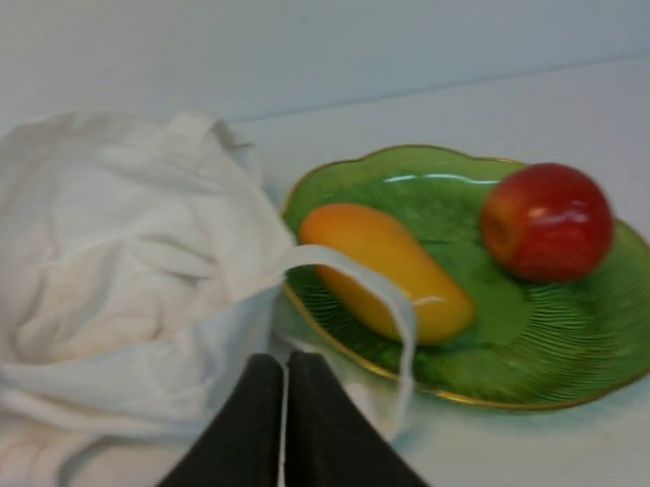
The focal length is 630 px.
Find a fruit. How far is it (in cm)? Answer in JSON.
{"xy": [546, 220], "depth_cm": 39.2}
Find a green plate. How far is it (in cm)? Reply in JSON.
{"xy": [562, 341], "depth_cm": 39.8}
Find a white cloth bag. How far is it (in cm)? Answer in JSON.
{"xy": [53, 292], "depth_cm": 40.8}
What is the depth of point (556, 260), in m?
0.395
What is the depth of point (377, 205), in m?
0.479
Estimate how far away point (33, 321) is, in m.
0.381
